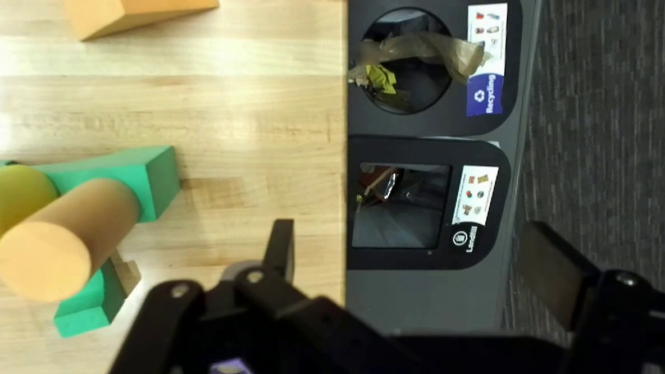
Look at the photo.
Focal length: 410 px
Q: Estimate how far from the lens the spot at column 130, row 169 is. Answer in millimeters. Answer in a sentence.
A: It's about 248mm away.
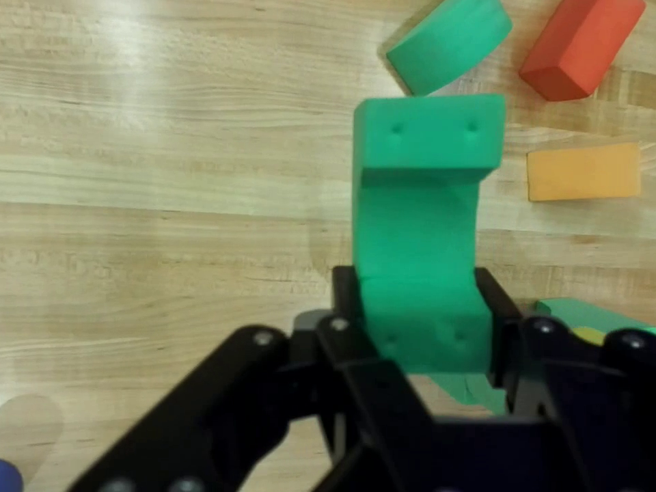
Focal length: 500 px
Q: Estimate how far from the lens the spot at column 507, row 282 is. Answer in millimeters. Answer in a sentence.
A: It's about 390mm away.
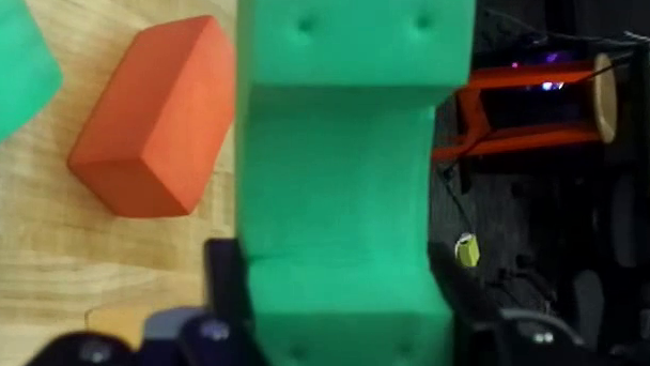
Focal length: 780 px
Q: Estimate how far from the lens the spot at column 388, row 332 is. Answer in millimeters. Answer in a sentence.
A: It's about 147mm away.
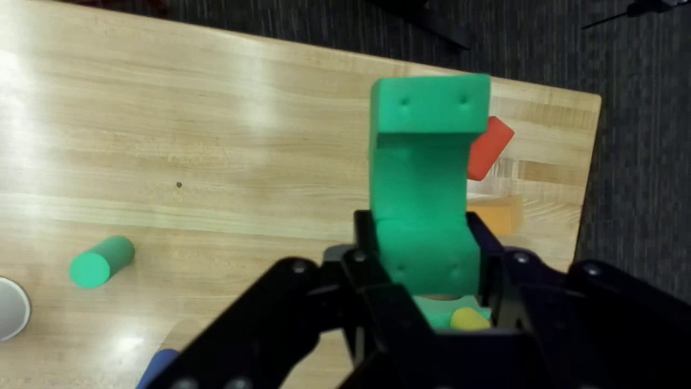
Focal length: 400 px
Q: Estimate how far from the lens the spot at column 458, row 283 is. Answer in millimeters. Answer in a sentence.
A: It's about 144mm away.
